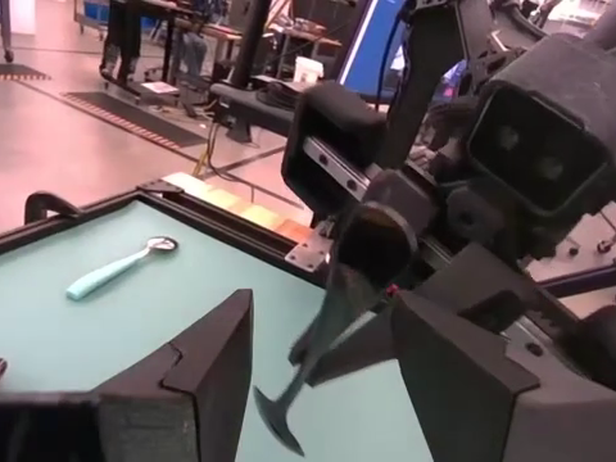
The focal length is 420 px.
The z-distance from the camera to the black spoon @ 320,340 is 0.14 metres.
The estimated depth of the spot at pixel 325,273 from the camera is 0.63 metres.
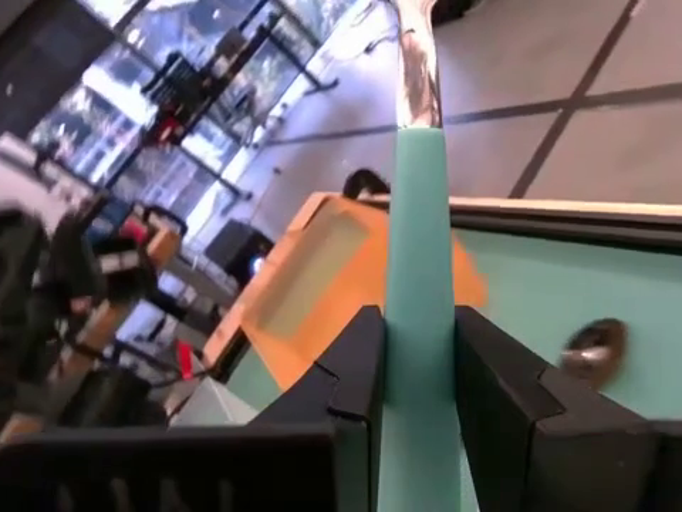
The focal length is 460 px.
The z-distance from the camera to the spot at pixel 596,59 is 1.82 metres.
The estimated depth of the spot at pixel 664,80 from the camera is 1.48 metres.
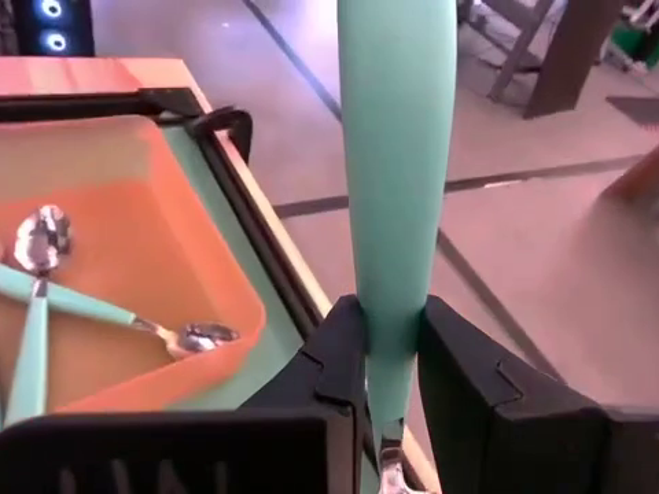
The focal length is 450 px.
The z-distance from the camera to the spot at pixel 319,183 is 1.90 metres.
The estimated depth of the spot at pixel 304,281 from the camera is 0.40 metres.
